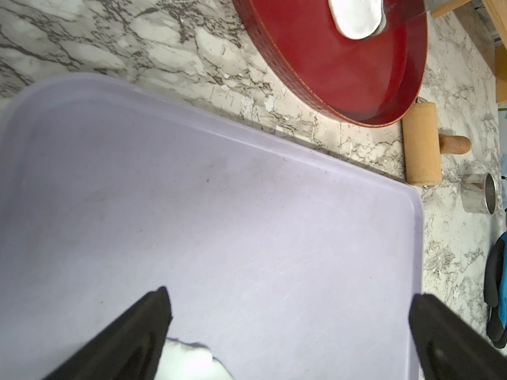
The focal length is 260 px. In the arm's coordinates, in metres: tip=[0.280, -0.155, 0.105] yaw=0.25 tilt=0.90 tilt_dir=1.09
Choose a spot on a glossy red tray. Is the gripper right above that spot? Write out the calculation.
Glossy red tray: pixel (358, 80)
Where the gripper would land: (196, 261)
Error right in the picture ≈ 0.167 m
Error up in the picture ≈ 0.158 m
Picture right, in the arm's axes = (cos(yaw), sin(yaw)) = (cos(0.25), sin(0.25)) = (0.969, 0.247)
Picture up, in the arm's axes = (-sin(yaw), cos(yaw)) = (-0.247, 0.969)
Move = error right × picture right + error up × picture up = 0.167 × (0.969, 0.247) + 0.158 × (-0.247, 0.969) = (0.123, 0.194) m
Goal = tip + move = (0.280, -0.155) + (0.123, 0.194) = (0.403, 0.039) m
Distance to move = √(0.123² + 0.194²) = 0.230 m
Lined up (within 0.02 m)? 0.230 ≥ 0.02, so no
